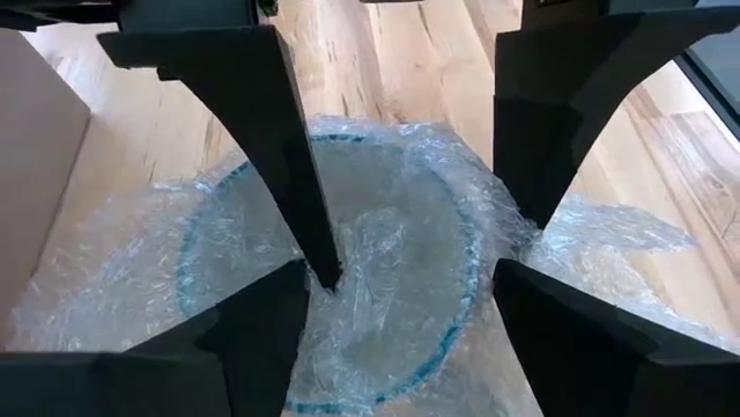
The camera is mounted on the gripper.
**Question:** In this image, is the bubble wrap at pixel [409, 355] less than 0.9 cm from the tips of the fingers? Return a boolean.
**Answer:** False

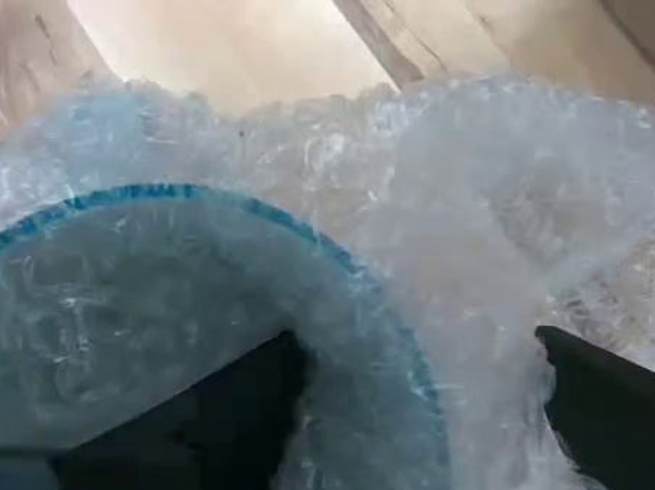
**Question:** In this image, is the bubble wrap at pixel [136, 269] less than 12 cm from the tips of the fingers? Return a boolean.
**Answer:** True

